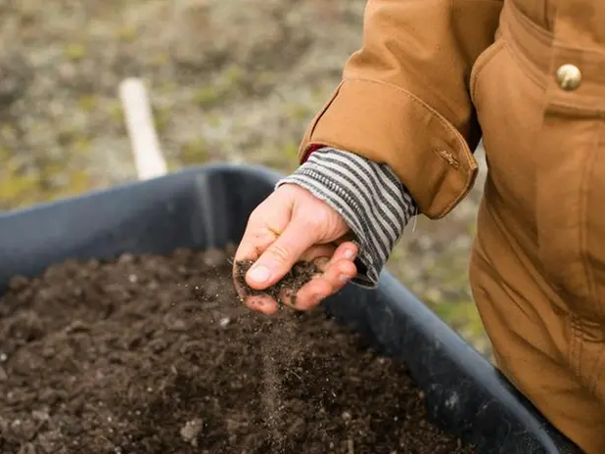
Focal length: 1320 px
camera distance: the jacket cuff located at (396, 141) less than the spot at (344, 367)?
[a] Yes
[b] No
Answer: [a]
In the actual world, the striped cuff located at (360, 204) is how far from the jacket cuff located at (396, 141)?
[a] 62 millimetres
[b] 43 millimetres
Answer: [a]
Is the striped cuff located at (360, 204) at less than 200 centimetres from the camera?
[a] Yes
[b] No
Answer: [a]
